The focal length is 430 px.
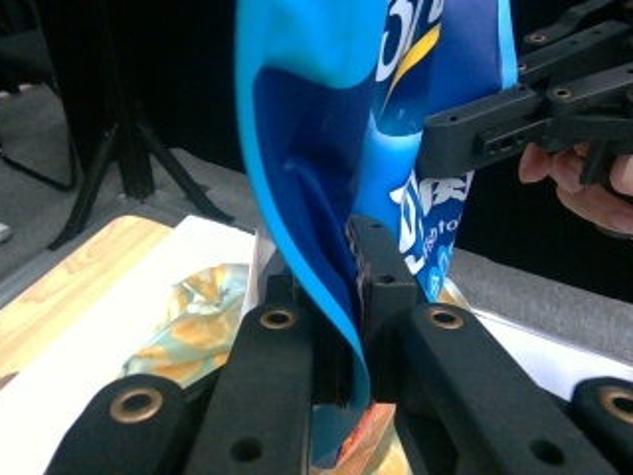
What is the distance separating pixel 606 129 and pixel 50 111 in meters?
2.336

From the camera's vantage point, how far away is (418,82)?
0.425ft

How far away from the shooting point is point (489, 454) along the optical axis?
4.8 centimetres

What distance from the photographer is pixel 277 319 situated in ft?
0.255

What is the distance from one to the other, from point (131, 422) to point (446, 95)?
0.468 ft

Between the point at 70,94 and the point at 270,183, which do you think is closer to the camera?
the point at 270,183

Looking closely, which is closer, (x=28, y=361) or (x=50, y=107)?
(x=28, y=361)

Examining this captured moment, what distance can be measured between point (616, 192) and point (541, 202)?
3.376 feet

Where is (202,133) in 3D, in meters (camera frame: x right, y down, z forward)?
(-0.395, -0.360, 1.469)

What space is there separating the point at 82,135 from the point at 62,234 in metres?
0.318

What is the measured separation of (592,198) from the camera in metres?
0.211

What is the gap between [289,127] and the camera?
7.0 centimetres

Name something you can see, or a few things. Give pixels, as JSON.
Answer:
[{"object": "blue film", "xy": [323, 198]}]

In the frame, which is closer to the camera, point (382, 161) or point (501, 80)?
point (382, 161)

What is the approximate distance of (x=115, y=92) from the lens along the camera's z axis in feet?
4.109

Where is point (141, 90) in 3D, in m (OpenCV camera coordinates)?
(-0.590, -0.497, 1.415)

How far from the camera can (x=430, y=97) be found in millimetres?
151

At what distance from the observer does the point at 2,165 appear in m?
1.606
